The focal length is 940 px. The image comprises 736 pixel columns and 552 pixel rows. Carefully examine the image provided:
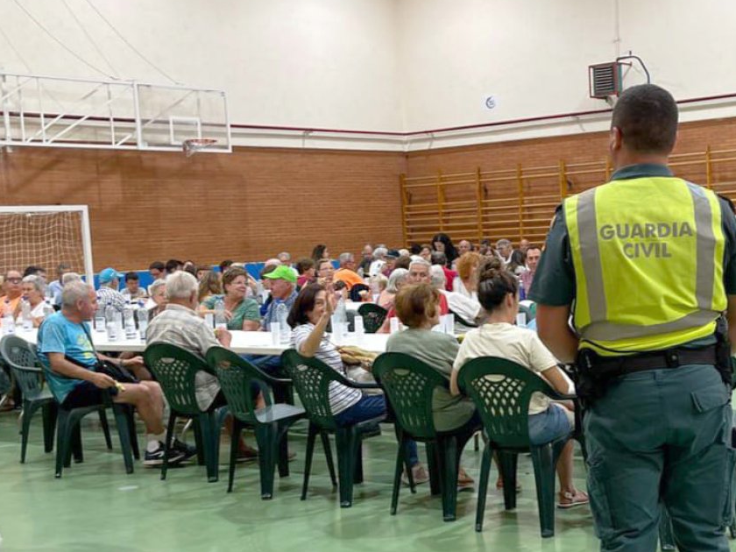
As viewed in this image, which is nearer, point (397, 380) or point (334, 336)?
point (397, 380)

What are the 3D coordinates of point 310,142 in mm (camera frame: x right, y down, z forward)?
(-1143, -2665, 18849)

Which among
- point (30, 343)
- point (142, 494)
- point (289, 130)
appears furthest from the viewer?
point (289, 130)

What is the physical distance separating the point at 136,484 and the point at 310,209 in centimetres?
1322

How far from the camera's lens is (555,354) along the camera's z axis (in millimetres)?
2634

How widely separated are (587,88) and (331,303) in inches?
528

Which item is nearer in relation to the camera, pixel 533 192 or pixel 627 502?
pixel 627 502

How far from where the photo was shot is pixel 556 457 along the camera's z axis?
15.4 feet

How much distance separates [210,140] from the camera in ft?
54.6

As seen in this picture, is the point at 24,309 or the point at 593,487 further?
the point at 24,309

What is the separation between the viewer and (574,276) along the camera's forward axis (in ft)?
8.15

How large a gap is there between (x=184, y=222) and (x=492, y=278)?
12947mm

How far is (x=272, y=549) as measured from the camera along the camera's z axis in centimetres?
463

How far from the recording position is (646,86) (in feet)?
8.10

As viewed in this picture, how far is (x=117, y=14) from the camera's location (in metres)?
15.9

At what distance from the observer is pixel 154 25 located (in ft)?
53.5

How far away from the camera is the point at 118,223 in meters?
16.0

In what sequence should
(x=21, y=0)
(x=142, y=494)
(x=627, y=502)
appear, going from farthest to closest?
(x=21, y=0) > (x=142, y=494) > (x=627, y=502)

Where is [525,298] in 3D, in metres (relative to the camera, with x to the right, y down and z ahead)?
(1.66, 0.24, 9.88)

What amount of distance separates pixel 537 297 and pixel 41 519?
155 inches

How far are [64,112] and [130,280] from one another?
444 centimetres

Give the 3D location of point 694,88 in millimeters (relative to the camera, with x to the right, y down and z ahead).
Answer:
(5759, -3316, 16527)

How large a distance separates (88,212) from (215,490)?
10530 mm
